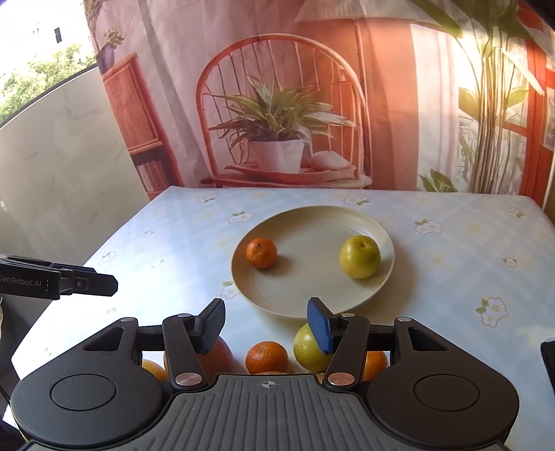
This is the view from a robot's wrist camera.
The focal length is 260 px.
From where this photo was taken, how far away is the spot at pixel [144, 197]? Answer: 102.1 centimetres
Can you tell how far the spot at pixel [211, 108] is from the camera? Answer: 56.4 centimetres
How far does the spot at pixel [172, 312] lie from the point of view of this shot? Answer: 30.7 centimetres
